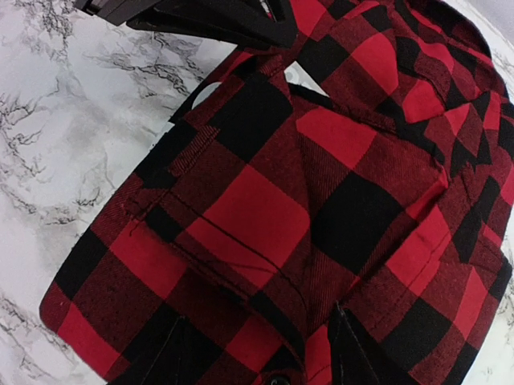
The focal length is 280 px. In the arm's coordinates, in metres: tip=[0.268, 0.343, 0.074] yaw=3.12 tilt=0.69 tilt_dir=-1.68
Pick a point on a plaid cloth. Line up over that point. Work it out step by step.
Plaid cloth: at (302, 237)
Going straight down, the gripper lands at: (248, 313)
Error right in the picture ≈ 0.022 m
Error up in the picture ≈ 0.035 m
Picture right, in the arm's axes = (cos(yaw), sin(yaw)) = (cos(3.12), sin(3.12)) = (-1.000, 0.022)
Picture up, in the arm's axes = (-sin(yaw), cos(yaw)) = (-0.022, -1.000)
Move = error right × picture right + error up × picture up = 0.022 × (-1.000, 0.022) + 0.035 × (-0.022, -1.000) = (-0.023, -0.035) m
Target = tip + move = (0.268, 0.343) + (-0.023, -0.035) = (0.245, 0.308) m
Length of the move = √((-0.023)² + (-0.035)²) = 0.042 m
Lined up before the move (within 0.02 m)? 0.042 ≥ 0.02, so no
